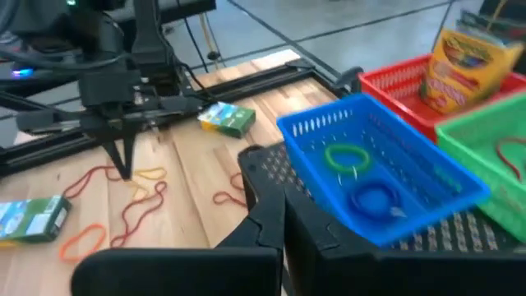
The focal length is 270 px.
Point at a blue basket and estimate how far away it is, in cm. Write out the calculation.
Pixel: (437, 187)
Edge pixels: (297, 113), (436, 221)
Size in the image = √((436 - 297)² + (221 - 113)²) = 176 px
True size ≈ 15.4 cm
Distance = focal length × true size / size in the image = 270 × 15.4 / 176 = 23.6 cm
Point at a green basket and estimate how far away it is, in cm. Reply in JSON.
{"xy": [470, 134], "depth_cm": 26.9}
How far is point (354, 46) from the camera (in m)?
2.789
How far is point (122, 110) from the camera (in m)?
0.323
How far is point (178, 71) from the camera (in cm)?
55.9
